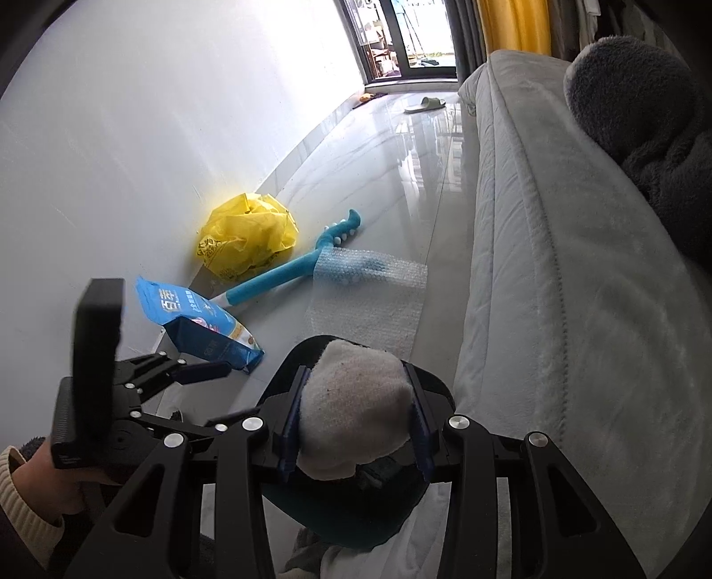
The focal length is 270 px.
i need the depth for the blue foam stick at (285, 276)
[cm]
It's 75.9 centimetres away.
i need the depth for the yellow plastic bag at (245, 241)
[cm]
It's 77.9 centimetres away.
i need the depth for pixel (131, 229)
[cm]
It's 57.6 centimetres away.
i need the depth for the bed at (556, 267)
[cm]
It's 13.8 centimetres away.
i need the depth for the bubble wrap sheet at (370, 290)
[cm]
It's 69.7 centimetres away.
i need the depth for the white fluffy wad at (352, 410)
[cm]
It's 8.0 centimetres away.
